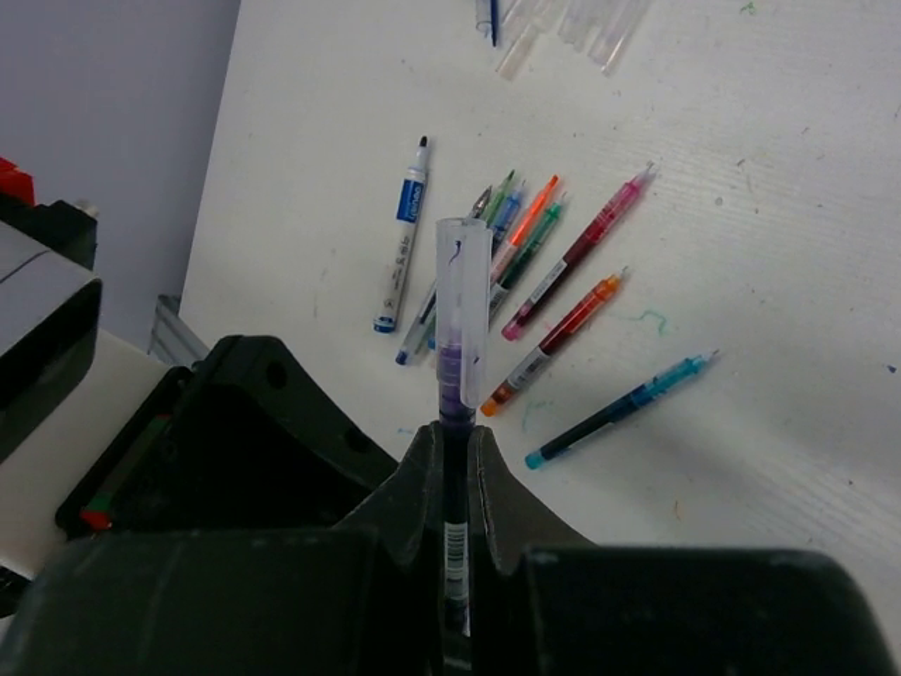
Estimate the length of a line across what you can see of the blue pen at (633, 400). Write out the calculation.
Real size: about 12.0 cm
Edges: (528, 465), (716, 350)
Size in the image = sqrt((716 - 528)^2 + (465 - 350)^2) = 220 px
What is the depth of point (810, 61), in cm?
23.3
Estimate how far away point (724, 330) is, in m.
0.256
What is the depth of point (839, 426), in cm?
22.6
